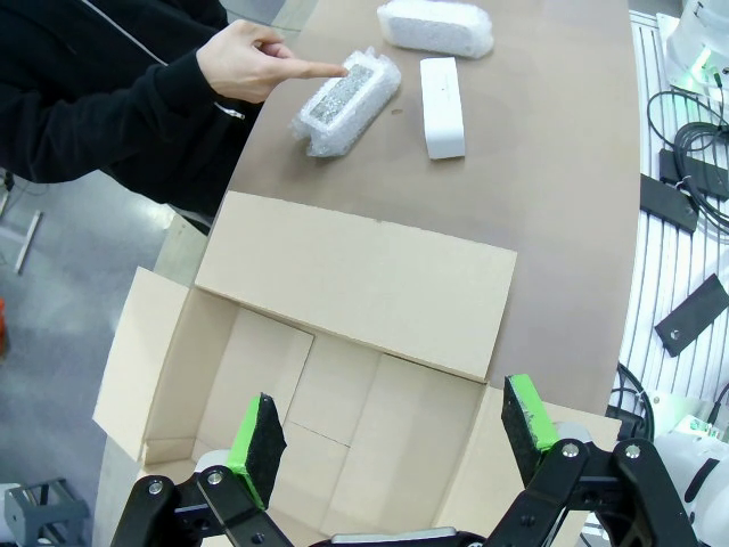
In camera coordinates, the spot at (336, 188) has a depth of 568 mm.
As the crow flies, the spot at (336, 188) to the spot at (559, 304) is 334 mm.
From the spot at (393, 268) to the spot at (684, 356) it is 495 mm.
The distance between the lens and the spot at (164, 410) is 462 mm.
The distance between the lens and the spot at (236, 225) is 463 mm.
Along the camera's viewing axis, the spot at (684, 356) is 494 mm out.
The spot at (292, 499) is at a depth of 468 mm.
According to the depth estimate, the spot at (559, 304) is 448 mm from the camera.
